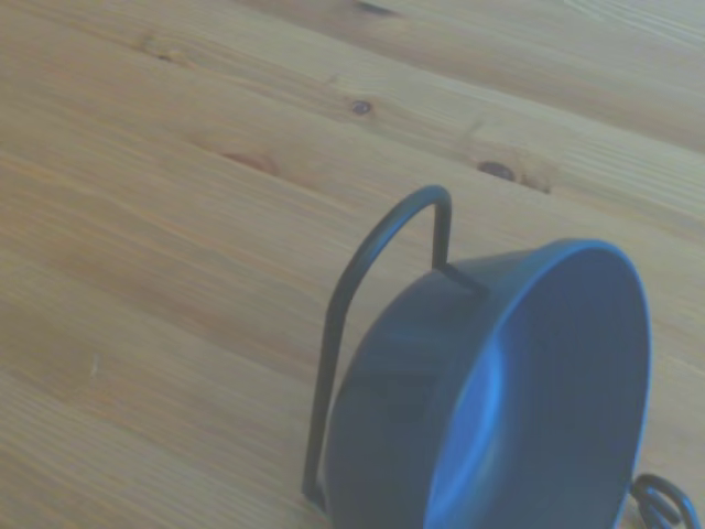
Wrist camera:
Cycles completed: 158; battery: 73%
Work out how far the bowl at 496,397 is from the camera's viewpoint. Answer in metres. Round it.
about 0.25 m
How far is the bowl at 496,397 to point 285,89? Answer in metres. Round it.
about 0.20 m
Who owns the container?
Can't tell from the photo.
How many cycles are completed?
158 cycles have been completed.
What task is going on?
No task is clearly under way; the photo only shows an object resting on a wooden surface.
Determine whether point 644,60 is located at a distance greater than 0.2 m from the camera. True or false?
true
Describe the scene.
A dark, smooth, rounded container with a curved bar-like handle lies tipped on its side on a wooden surface. Its open end faces right and its inside has a bluish sheen. The wood is light brown with visible grain and several dark knots.
